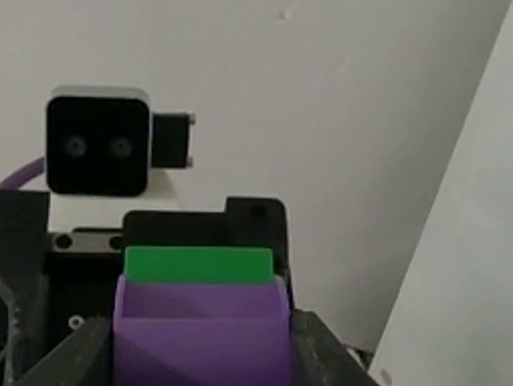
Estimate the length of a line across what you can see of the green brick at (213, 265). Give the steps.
True size ≈ 2.8 cm
Edges: (126, 265), (271, 265)
Apparent size = 271 − 126 = 145 px
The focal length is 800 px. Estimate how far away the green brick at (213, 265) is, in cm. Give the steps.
Depth = focal length × true size ÷ apparent size = 800 × 2.8 ÷ 145 = 15.4 cm
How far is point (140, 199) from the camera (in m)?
0.331
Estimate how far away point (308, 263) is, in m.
0.760
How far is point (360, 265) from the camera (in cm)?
76.4
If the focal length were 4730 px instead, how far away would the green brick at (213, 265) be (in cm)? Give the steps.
Depth = focal length × true size ÷ apparent size = 4730 × 2.8 ÷ 145 = 91.3 cm
